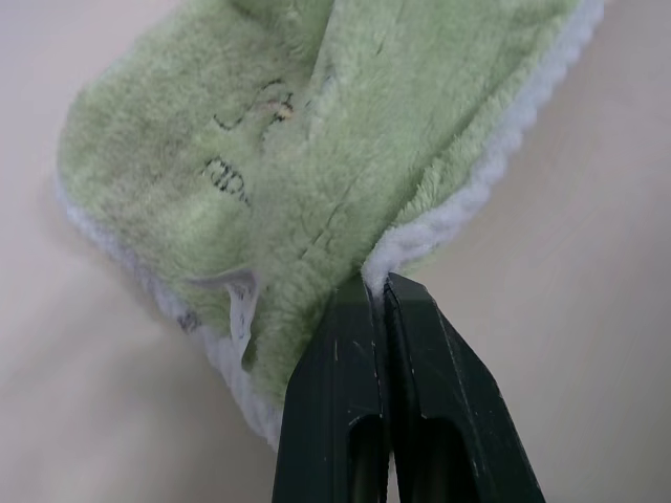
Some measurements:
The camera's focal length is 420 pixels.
**farther from camera: the spot at (230, 128) or the spot at (395, 24)?**
spot at (230, 128)

**How far is the spot at (468, 458) from me, looking through this camera? In inches, please. Just the number.**
2.1

**Say the depth of the spot at (171, 436). In inches, please. Just the number.**
4.6

**Which is the closer of the two, the spot at (110, 130) or the spot at (406, 334)?**
spot at (406, 334)

